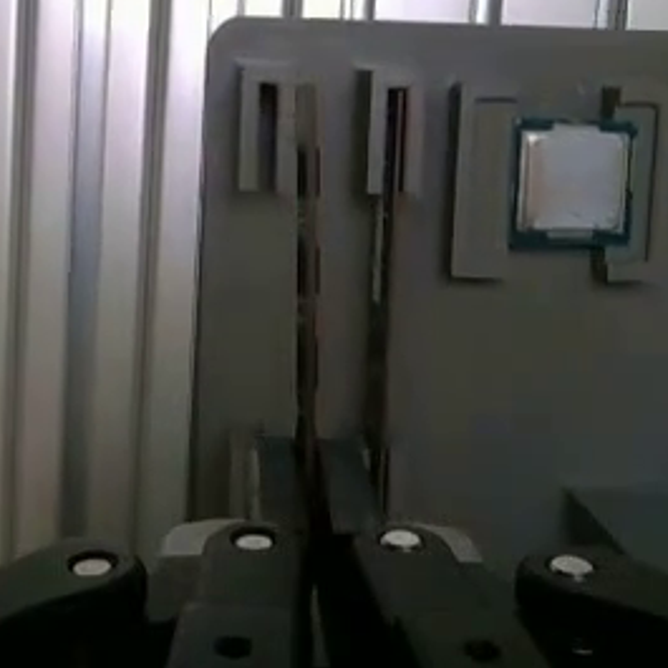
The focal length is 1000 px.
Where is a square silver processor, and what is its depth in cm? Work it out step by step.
Position in the image: (573, 165)
Endpoints: (573, 124), (573, 235)
Apparent size = 235 − 124 = 111 px
Real size ≈ 3.2 cm
Distance = focal length × real size / apparent size = 1000 × 3.2 / 111 = 28.8 cm
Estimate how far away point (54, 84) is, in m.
0.30
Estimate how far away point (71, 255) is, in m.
0.31
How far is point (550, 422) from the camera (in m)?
0.31
